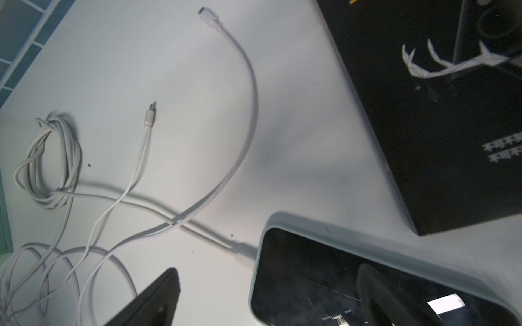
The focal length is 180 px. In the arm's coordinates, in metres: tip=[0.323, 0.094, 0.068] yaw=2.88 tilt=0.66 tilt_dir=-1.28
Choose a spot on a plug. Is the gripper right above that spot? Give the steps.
Plug: at (242, 250)
Going straight down, the gripper lands at: (289, 243)
Offset right in the picture ≈ -0.043 m
Offset up in the picture ≈ -0.013 m
Picture right, in the arm's axes = (cos(yaw), sin(yaw)) = (cos(2.88), sin(2.88)) = (-0.966, 0.259)
Picture up, in the arm's axes = (-sin(yaw), cos(yaw)) = (-0.259, -0.966)
Move = offset right * picture right + offset up * picture up = -0.043 * (-0.966, 0.259) + (-0.013) * (-0.259, -0.966) = (0.045, 0.001) m
New position = tip + move = (0.323, 0.094) + (0.045, 0.001) = (0.368, 0.095) m
Length of the move = sqrt(0.045^2 + 0.001^2) = 0.045 m
Lined up (within 0.02 m)? 0.045 >= 0.02, so no
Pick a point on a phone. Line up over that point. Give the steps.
Phone: at (310, 268)
Going straight down, the gripper lands at: (289, 243)
Offset right in the picture ≈ 0.017 m
Offset up in the picture ≈ -0.015 m
Picture right, in the arm's axes = (cos(yaw), sin(yaw)) = (cos(2.88), sin(2.88)) = (-0.966, 0.259)
Picture up, in the arm's axes = (-sin(yaw), cos(yaw)) = (-0.259, -0.966)
Move = offset right * picture right + offset up * picture up = 0.017 * (-0.966, 0.259) + (-0.015) * (-0.259, -0.966) = (-0.013, 0.019) m
New position = tip + move = (0.323, 0.094) + (-0.013, 0.019) = (0.310, 0.113) m
Length of the move = sqrt((-0.013)^2 + 0.019^2) = 0.023 m
Lined up before the move (within 0.02 m)? 0.023 >= 0.02, so no
